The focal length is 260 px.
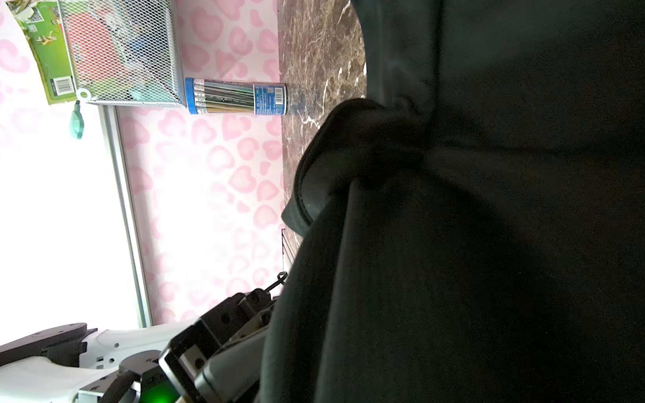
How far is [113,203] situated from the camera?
2.155ft

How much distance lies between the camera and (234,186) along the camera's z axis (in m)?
0.76

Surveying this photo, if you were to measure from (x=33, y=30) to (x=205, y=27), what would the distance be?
0.31 metres

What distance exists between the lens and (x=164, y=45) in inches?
20.63

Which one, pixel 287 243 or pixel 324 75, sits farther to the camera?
pixel 287 243

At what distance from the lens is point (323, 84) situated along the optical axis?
0.34m

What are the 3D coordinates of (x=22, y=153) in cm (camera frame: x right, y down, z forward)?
(-68.5, -10.2, 58.0)

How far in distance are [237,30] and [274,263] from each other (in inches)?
24.81

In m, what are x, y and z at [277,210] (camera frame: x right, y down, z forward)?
(-0.143, 0.026, 0.812)

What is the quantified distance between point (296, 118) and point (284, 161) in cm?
19.6

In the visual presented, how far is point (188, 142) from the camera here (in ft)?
2.24

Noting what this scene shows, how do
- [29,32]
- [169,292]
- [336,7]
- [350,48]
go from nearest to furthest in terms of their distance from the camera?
[350,48] < [336,7] < [29,32] < [169,292]

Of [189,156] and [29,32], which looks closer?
[29,32]

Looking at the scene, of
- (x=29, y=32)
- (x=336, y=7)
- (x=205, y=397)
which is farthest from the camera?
(x=29, y=32)

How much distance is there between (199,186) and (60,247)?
36.1cm

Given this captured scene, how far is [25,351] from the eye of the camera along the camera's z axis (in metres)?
0.23

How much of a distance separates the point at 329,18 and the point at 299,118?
19.4 centimetres

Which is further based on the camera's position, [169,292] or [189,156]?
[169,292]

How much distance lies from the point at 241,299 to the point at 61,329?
0.804 ft

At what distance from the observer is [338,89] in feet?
0.96

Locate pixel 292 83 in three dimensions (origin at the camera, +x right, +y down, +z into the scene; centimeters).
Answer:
(-6.1, -22.2, 52.3)

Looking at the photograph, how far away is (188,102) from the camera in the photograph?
20.85 inches

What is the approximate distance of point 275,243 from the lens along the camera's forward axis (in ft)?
2.76
